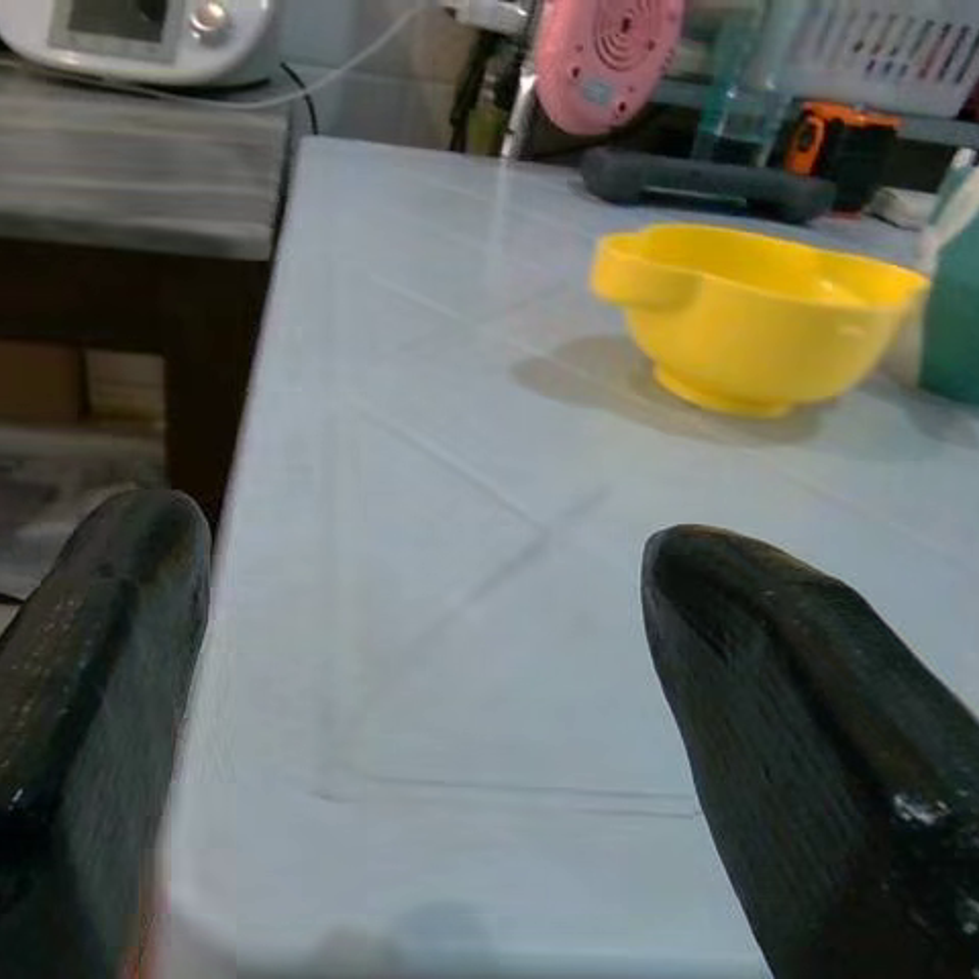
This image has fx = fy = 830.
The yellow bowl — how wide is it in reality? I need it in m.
0.109
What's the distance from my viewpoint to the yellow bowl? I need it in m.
0.302
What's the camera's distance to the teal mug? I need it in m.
0.368
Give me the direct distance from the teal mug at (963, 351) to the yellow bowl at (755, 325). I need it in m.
0.141
